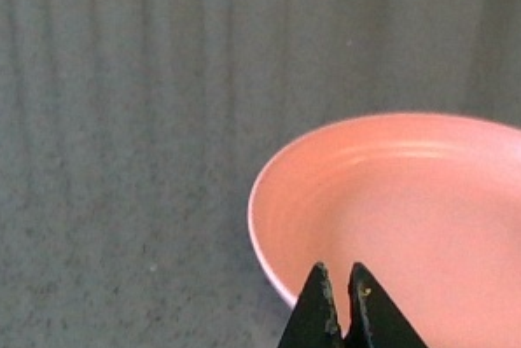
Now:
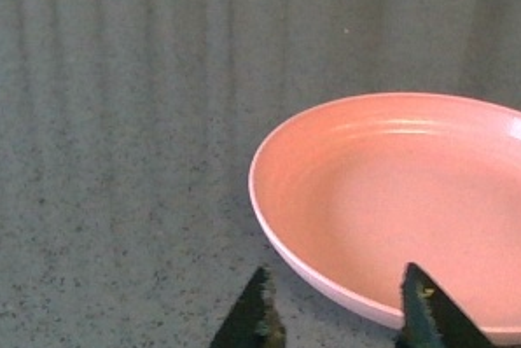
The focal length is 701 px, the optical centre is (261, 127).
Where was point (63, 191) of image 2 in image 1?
[52, 220]
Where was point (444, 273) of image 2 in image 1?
[455, 312]
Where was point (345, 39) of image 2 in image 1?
[348, 51]
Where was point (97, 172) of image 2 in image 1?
[88, 199]
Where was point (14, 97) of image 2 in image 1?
[3, 115]
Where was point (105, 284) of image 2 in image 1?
[95, 325]
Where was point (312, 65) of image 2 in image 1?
[313, 80]
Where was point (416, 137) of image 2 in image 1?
[424, 160]
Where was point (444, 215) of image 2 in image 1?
[455, 248]
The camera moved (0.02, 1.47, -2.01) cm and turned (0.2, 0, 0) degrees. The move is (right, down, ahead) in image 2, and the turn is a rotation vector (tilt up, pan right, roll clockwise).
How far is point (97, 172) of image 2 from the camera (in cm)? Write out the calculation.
Same point in image 1: (88, 199)
Lens distortion: small
Without the rotation = (88, 199) rotated by (-0.2, 0, 0) degrees = (88, 201)
Parallax in y = 201 - 172 = 29 px
Pixels from centre = 201 - 127 = 74 px
Depth = (focal length * move down - pixels from centre * move ahead) / parallax = (701 * 1.47 - 74 * (-2.01)) / 29 = (1030.47 - (-148.74)) / 29 = 1179.21 / 29 = 40.7 cm
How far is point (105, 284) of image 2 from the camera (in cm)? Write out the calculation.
Same point in image 1: (95, 325)
Lens distortion: small
Without the rotation = (95, 325) rotated by (-0.2, 0, 0) degrees = (95, 328)
Parallax in y = 328 - 284 = 44 px
Pixels from centre = 328 - 127 = 201 px
Depth = (focal length * move down - pixels from centre * move ahead) / parallax = (701 * 1.47 - 201 * (-2.01)) / 44 = (1030.47 - (-404.01)) / 44 = 1434.48 / 44 = 32.6 cm
